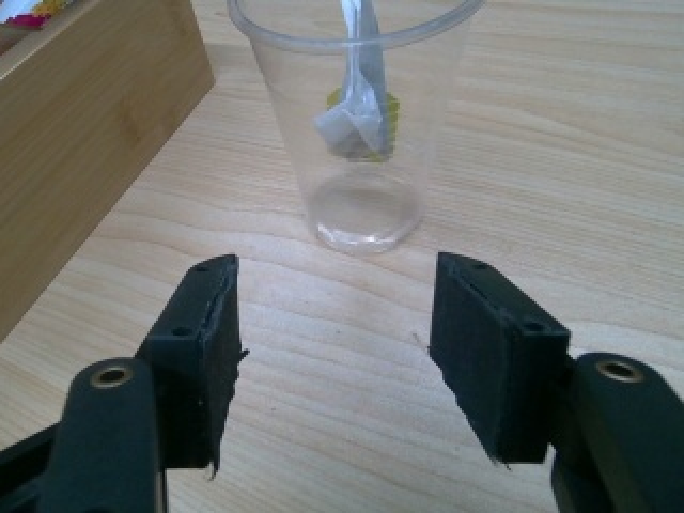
- Is the camera more than 10 cm away from the point at 180,43?
- Yes
- From the camera's viewpoint, is the point at 30,349 closer in than the point at 518,26?
- Yes
- Distance from the point at 30,349 to the point at 266,458, in centimetres?
- 10.4 cm
- The point at 325,306 to the point at 180,43, how far, in centimetres?
- 15.7 cm
- how far away is the point at 266,458 from the camera in this shot
Measure in centimetres.
- 14.3 cm
- Which is the more distant of the point at 105,92 and the point at 413,392?
- The point at 105,92
- Depth of the point at 325,306 from the viewer, in centimetres?
- 17.4 cm
